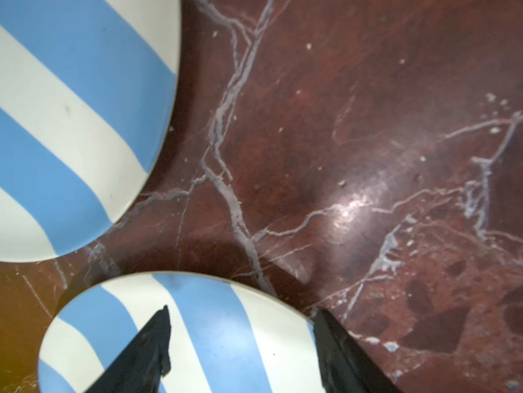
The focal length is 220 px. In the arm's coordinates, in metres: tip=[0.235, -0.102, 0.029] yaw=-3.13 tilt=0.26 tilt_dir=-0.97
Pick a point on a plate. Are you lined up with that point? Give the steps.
Plate: pixel (53, 77)
Going straight down, the gripper lands at: (241, 296)
Error right in the picture ≈ -0.080 m
Error up in the picture ≈ 0.094 m
Picture right, in the arm's axes = (cos(yaw), sin(yaw)) = (cos(-3.13), sin(-3.13)) = (-1.000, -0.012)
Picture up, in the arm's axes = (-sin(yaw), cos(yaw)) = (0.012, -1.000)
Move = error right · picture right + error up · picture up = -0.080 · (-1.000, -0.012) + 0.094 · (0.012, -1.000) = (0.081, -0.093) m
Goal = tip + move = (0.235, -0.102) + (0.081, -0.093) = (0.316, -0.195) m
Length of the move = √(0.081² + (-0.093)²) = 0.123 m
Lined up (within 0.02 m)? 0.123 ≥ 0.02, so no
